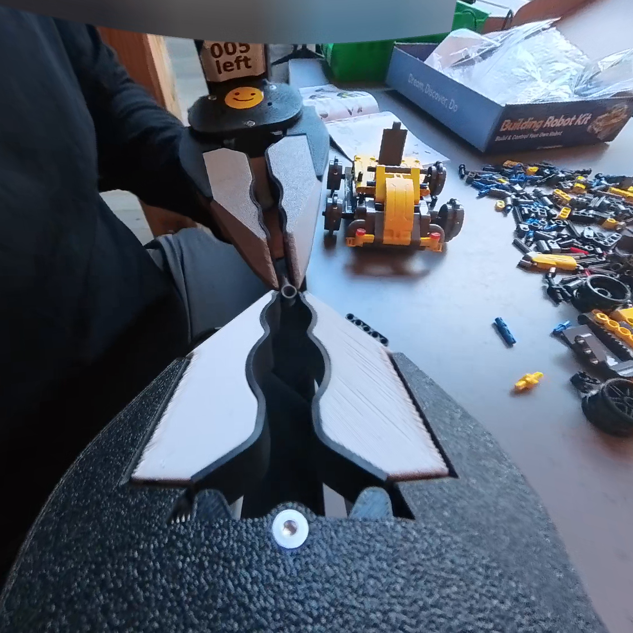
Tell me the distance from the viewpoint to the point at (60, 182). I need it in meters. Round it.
0.20 meters

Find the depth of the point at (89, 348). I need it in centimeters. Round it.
20 centimeters

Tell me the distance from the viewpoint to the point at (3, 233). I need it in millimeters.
159 millimeters

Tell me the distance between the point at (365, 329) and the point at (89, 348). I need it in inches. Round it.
8 inches

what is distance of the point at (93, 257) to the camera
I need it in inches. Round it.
9 inches

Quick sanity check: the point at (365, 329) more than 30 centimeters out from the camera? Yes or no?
no

